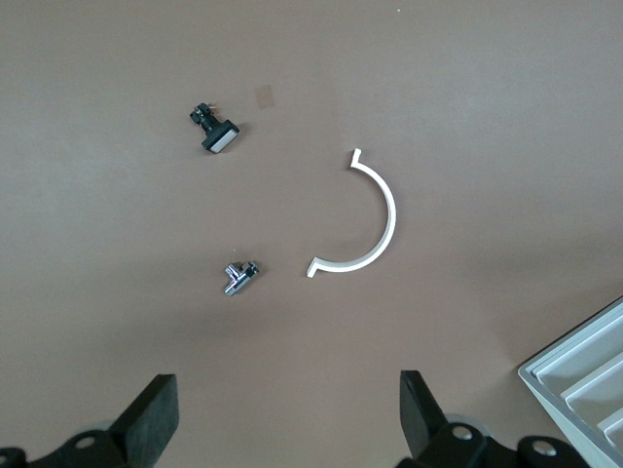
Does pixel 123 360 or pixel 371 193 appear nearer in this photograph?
pixel 371 193

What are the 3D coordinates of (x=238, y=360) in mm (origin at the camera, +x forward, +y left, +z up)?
(592, 119, -192)

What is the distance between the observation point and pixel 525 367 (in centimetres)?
57.5

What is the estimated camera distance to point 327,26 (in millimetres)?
511

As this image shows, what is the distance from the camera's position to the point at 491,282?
56.7cm

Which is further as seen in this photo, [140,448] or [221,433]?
[221,433]

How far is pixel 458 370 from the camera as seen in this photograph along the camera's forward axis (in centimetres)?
59.0

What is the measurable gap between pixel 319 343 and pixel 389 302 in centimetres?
12.6

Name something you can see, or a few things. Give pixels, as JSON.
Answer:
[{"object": "thin white half-ring", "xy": [391, 215]}]

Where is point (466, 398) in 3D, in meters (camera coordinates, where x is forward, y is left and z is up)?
(0.598, -0.243, -0.255)

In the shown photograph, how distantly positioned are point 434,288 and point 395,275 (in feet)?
0.21

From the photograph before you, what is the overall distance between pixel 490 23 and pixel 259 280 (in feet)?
1.58

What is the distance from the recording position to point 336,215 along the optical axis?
553 millimetres

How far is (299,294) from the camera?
1.881 feet

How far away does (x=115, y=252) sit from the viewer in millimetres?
566

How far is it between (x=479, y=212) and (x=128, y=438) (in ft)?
1.76

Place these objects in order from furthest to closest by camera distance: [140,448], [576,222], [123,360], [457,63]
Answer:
[123,360], [576,222], [457,63], [140,448]

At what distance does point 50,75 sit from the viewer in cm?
52.6
